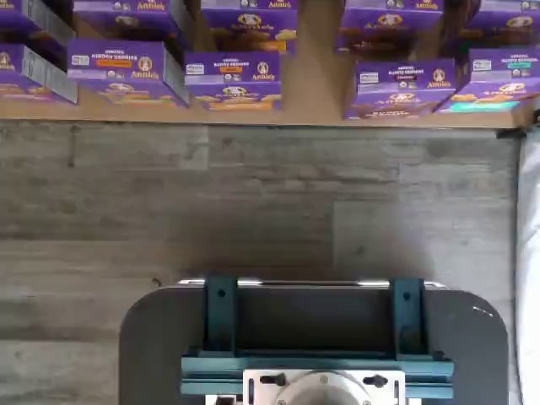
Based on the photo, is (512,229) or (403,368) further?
(512,229)

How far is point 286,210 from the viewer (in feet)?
3.270

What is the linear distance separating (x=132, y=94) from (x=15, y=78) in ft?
0.559

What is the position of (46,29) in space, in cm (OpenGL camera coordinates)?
(-37.4, 29.5, -83.2)

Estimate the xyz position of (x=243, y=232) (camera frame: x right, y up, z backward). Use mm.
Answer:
(-67, -41, -1001)

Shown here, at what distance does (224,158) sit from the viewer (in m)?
1.002

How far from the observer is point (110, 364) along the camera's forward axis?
1011 millimetres

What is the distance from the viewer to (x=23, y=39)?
0.851 m

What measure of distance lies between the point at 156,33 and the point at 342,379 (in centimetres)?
58.9

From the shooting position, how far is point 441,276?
3.230ft

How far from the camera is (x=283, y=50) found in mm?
891

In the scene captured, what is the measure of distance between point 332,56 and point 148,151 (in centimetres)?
39.8

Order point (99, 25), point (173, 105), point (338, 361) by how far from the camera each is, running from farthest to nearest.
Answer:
point (173, 105) > point (99, 25) > point (338, 361)

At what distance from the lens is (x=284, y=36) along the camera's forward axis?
2.715ft

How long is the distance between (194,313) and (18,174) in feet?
1.897

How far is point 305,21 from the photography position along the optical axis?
0.917 m

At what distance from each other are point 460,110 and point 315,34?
0.287 meters

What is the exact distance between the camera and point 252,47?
874 mm

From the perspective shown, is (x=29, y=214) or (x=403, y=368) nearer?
(x=403, y=368)

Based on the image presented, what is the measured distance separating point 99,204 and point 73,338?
0.270 meters

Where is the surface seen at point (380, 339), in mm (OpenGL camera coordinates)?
(135, -166, -662)

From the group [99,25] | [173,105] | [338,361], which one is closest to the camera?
[338,361]

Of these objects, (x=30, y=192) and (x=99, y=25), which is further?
(x=30, y=192)
